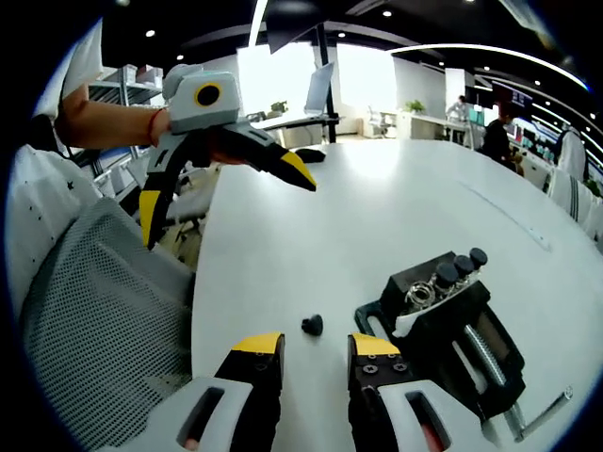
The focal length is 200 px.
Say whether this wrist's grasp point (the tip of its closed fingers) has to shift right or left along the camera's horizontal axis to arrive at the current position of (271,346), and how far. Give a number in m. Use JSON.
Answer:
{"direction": "left", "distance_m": 0.024}

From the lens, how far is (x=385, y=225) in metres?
0.271

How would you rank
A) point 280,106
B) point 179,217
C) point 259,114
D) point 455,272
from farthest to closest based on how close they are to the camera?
point 259,114
point 280,106
point 179,217
point 455,272

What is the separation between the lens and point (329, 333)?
0.160 metres

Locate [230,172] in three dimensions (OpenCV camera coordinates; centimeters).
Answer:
(-24.1, -20.6, 54.0)

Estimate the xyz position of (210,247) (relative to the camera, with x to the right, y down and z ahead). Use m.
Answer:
(-0.147, 0.008, 0.268)

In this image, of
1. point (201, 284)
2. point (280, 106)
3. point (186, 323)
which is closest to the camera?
point (186, 323)

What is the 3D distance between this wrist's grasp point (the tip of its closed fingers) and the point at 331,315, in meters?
0.051

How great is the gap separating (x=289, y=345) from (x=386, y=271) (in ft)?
0.415

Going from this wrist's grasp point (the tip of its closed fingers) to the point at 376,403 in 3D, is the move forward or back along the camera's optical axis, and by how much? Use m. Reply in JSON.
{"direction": "back", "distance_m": 0.076}

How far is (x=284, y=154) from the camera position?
0.612ft

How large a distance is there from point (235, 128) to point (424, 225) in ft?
0.930

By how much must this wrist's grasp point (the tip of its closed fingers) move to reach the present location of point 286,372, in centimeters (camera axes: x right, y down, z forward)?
(-2.3, 4.3, 0.9)

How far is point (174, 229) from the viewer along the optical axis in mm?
1626

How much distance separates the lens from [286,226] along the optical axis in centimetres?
28.9

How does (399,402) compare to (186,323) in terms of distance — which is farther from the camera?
(186,323)

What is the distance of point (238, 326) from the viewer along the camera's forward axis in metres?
0.170

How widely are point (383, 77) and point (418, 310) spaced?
18.232 feet

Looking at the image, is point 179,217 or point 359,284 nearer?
point 359,284

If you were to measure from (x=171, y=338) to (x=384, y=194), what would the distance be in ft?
1.281

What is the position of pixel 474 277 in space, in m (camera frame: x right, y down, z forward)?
(0.142, 0.031, 0.130)

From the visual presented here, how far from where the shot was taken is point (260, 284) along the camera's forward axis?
0.686ft

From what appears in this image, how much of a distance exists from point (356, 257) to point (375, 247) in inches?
1.23

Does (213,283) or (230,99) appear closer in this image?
(230,99)

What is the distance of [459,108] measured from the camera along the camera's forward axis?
2.541 m

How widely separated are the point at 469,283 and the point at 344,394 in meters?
0.134

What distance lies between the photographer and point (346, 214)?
0.302m
